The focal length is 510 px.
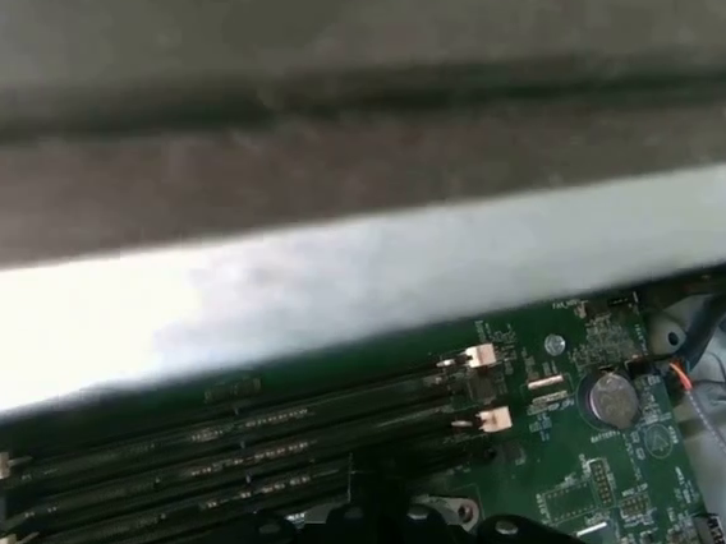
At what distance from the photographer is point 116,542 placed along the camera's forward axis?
140mm

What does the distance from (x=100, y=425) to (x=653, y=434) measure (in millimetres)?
196

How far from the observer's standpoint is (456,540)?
0.323ft

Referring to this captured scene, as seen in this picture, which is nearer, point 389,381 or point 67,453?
point 67,453

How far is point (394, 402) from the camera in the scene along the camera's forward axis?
169mm

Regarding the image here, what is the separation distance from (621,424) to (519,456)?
1.61 inches

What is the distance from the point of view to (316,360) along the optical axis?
0.168 m

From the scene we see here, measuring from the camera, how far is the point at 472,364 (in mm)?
177

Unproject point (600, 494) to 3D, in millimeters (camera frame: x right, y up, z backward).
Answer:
(85, -80, -183)

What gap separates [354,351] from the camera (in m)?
0.172

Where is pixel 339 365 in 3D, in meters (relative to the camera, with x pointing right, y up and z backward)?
(-0.008, -0.031, -0.169)

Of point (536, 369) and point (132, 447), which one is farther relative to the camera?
point (536, 369)

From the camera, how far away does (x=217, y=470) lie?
15.1 centimetres

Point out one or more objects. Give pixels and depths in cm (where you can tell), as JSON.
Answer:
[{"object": "case wall", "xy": [320, 294]}, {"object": "coin battery", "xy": [607, 400], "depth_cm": 18.7}]

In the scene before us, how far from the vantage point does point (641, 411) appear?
7.65 inches

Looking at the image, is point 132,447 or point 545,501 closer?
point 132,447

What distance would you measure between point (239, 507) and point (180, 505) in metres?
0.017

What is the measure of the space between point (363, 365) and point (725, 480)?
0.167m
